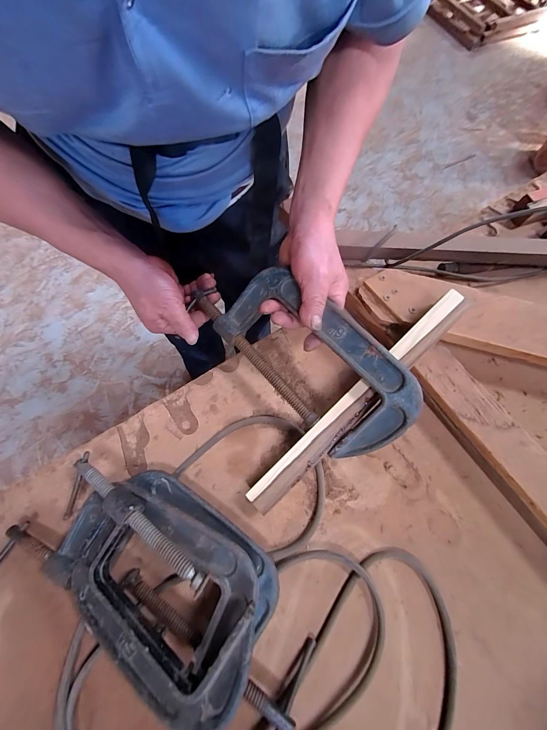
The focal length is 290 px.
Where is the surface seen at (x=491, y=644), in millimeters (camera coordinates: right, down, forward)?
(224, 287, 296)

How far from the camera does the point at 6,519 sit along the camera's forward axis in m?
0.332

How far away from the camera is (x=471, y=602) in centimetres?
30.7

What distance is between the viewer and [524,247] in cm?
47.5

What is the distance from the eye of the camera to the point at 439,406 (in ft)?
1.169

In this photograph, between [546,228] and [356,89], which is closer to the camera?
[356,89]

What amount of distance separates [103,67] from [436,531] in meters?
0.505

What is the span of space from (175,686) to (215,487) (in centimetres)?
16.1

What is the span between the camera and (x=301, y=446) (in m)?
0.319

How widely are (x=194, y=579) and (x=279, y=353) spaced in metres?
0.267

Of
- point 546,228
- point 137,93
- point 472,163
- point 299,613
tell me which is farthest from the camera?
point 472,163

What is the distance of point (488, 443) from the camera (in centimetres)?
32.6

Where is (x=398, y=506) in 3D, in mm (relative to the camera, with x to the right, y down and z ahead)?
(149, 169, 343)

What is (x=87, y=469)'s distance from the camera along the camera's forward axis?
308 mm

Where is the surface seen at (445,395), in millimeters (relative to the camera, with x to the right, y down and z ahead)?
(206, 36, 345)

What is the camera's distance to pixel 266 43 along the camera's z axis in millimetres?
197

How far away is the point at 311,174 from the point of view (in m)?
0.304

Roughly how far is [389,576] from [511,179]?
208.1 centimetres

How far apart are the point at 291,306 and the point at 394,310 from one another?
13.5cm

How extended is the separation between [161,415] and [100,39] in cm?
33.2

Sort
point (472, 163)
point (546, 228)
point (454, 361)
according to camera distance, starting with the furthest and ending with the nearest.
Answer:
point (472, 163), point (546, 228), point (454, 361)

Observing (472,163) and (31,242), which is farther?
(472,163)
